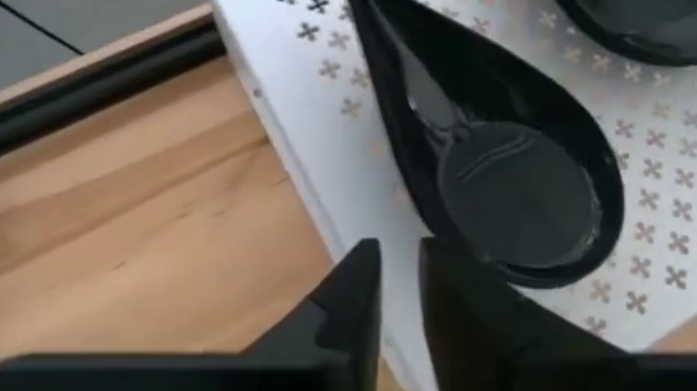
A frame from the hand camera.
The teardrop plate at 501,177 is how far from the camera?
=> about 11.6 centimeters
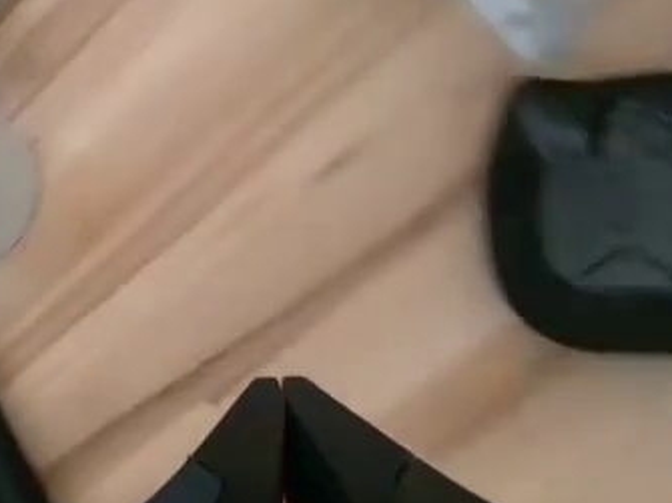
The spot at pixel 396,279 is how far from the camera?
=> about 26.4 centimeters
